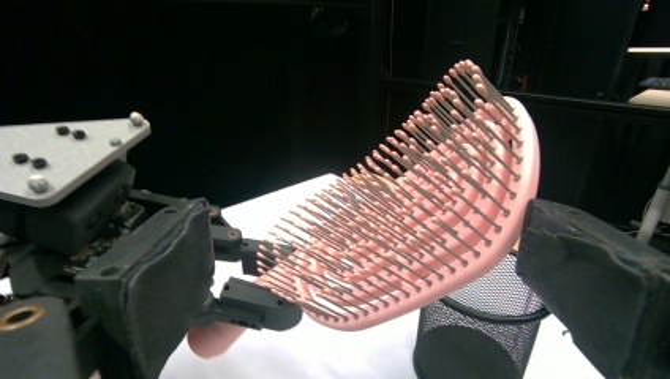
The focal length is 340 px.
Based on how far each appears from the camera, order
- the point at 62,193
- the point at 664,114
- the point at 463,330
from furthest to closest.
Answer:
the point at 664,114 > the point at 463,330 > the point at 62,193

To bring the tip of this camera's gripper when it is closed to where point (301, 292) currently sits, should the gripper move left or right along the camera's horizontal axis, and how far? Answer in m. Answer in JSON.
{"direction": "left", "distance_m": 0.024}

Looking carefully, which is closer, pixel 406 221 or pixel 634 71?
pixel 406 221

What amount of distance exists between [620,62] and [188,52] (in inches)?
57.44

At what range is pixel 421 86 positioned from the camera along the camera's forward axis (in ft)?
4.19

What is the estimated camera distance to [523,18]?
5.220 ft

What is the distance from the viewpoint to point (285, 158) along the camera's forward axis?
56.16 inches

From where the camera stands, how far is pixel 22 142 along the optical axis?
0.14 metres

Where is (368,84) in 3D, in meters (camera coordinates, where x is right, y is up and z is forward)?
(0.143, 0.435, 1.424)

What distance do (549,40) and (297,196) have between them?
5.143 feet

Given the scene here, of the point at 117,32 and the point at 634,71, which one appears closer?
the point at 117,32

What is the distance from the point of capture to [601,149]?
138.4 cm

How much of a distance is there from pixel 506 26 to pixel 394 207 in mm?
1820

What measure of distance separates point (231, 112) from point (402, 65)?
0.72 m

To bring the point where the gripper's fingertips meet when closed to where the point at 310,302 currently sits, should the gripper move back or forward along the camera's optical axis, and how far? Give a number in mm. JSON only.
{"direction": "forward", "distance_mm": 34}

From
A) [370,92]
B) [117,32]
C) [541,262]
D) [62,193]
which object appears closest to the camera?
[541,262]

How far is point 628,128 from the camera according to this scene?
54.47 inches

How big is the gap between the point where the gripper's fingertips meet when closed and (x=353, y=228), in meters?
0.05

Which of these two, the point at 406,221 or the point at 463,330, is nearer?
the point at 406,221

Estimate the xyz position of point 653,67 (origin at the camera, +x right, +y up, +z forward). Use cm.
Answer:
(111.2, 42.7, 119.2)

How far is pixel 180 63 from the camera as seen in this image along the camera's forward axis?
1.04m

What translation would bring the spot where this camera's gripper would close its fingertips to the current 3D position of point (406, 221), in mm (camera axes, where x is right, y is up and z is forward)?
(20, -6, 23)

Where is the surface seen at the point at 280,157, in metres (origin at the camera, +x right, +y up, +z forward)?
(-0.220, 0.132, 1.410)

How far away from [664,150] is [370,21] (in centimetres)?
129.7

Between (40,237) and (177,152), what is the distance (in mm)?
1071

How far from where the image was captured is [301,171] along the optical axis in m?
1.50

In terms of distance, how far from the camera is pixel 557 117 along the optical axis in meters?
1.56
